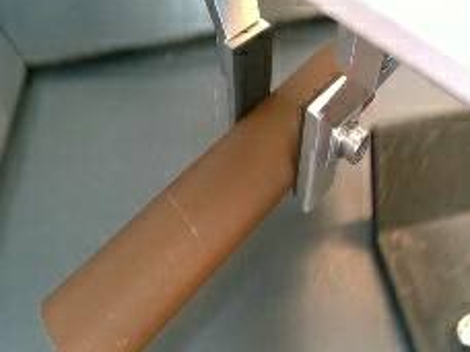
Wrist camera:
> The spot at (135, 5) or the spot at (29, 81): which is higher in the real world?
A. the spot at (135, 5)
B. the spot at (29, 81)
A.
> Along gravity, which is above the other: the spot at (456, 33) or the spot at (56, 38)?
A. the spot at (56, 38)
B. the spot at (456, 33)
B.
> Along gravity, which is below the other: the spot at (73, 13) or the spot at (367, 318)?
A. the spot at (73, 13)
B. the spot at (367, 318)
B.
